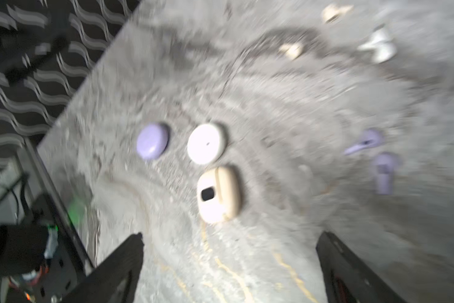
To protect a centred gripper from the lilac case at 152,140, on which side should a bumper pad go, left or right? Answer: left
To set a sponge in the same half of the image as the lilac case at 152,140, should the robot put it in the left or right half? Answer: left
